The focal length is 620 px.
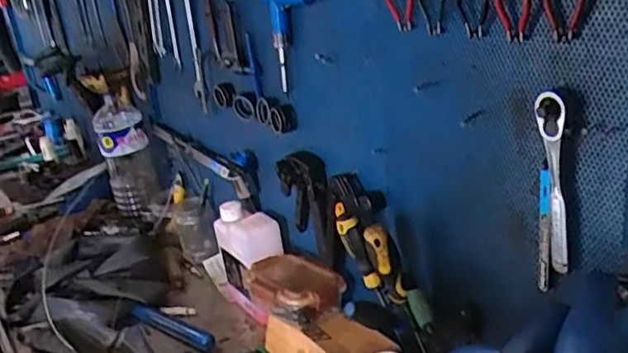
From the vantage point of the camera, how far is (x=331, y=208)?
0.84 metres

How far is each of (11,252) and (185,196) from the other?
0.40m

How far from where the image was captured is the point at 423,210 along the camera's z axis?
74.8cm

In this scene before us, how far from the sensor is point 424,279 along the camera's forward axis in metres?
0.77

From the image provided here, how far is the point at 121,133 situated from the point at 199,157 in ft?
0.86

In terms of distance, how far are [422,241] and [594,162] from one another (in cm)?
27.2

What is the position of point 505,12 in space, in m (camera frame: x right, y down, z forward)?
(0.165, -0.142, 0.541)

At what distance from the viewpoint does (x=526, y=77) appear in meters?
0.56

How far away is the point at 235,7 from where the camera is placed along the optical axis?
852 mm

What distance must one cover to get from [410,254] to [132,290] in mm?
532

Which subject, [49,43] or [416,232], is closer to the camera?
[416,232]

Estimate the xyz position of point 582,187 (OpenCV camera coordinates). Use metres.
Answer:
(0.234, 0.010, 0.543)

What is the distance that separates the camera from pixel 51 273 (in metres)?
1.15

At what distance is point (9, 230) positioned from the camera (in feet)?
4.50

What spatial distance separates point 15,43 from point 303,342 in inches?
62.34

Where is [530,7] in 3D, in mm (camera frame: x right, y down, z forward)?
(181, -142, 524)

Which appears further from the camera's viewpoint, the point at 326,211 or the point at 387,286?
the point at 326,211

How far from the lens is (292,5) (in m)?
0.76

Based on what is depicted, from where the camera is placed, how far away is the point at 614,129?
1.666 feet

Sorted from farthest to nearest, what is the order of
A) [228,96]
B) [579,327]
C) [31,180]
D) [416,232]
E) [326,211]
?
[31,180] > [228,96] > [326,211] > [416,232] > [579,327]

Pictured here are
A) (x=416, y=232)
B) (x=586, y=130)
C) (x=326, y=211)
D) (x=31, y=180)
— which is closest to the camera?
(x=586, y=130)

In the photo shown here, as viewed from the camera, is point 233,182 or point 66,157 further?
point 66,157

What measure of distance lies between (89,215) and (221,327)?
0.50 metres
